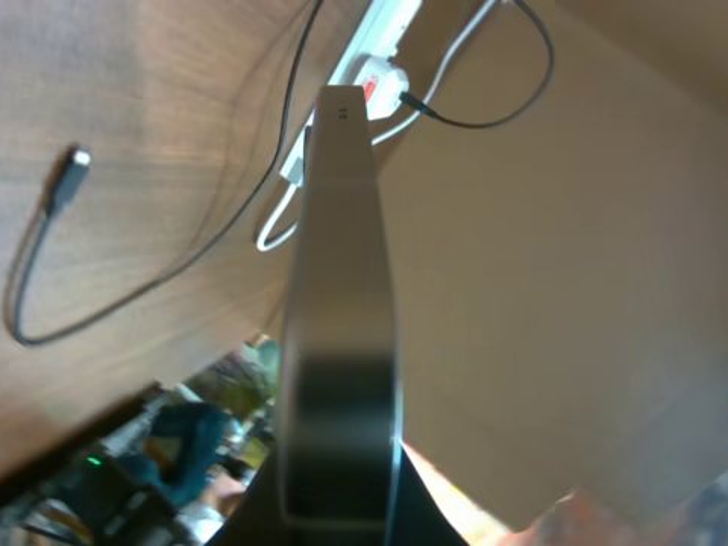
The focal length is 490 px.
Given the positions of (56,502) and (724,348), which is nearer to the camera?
(56,502)

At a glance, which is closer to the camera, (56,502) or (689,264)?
(56,502)

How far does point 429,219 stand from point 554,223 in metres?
0.209

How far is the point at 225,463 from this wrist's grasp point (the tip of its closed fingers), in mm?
2255

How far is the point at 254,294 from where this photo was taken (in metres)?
0.753

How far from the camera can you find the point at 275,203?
21.92 inches

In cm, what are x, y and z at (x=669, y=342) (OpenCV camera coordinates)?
(50.7, 11.5, 83.8)

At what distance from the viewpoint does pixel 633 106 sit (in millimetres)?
781

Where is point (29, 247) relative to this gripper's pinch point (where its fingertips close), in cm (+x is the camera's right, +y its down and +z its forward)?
(-18.1, -4.8, 16.9)

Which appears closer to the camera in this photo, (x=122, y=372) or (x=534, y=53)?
(x=122, y=372)

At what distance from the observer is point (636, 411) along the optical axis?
0.875m

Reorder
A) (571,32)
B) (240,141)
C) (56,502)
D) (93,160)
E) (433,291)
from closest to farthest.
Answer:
(93,160) < (240,141) < (56,502) < (571,32) < (433,291)

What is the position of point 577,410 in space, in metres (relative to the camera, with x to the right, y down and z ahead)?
(0.381, 0.247, 0.899)

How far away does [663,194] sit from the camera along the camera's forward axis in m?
0.795

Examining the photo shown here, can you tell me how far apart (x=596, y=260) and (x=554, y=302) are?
99 millimetres

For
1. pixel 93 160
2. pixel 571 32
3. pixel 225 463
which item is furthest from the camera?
pixel 225 463

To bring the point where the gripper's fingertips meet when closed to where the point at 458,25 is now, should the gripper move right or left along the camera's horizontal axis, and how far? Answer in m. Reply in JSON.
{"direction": "right", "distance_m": 0.140}

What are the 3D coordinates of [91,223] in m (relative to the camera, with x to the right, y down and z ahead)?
(-0.171, -0.031, 0.299)

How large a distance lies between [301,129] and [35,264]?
275mm

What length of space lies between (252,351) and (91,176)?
2.500m

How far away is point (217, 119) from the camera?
0.340 metres

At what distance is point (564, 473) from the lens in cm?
92.9

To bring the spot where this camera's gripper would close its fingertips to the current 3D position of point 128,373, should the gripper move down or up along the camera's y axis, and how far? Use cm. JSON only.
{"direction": "down", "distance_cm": 7.7}

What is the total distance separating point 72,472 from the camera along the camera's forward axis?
48.7 cm

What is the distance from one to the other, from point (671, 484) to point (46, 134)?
1.052m

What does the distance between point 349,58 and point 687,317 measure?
0.714 meters

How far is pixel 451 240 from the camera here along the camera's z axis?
895 mm
